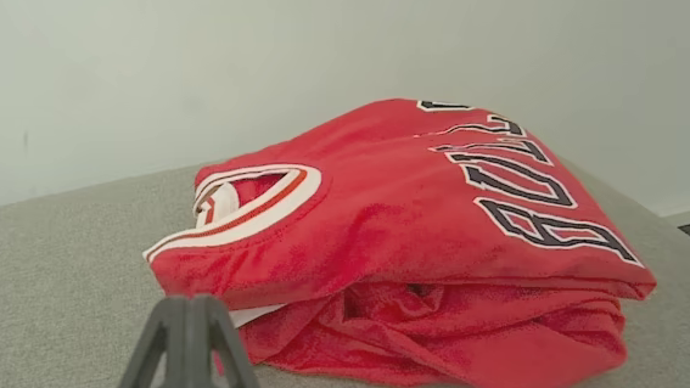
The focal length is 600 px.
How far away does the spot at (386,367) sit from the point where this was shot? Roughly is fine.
265 millimeters
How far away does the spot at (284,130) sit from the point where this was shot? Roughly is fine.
662 millimeters
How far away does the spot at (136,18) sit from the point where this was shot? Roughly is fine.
558 millimeters
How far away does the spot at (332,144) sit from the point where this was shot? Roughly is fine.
338 millimeters
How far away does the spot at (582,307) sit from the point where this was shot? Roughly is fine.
277 millimeters
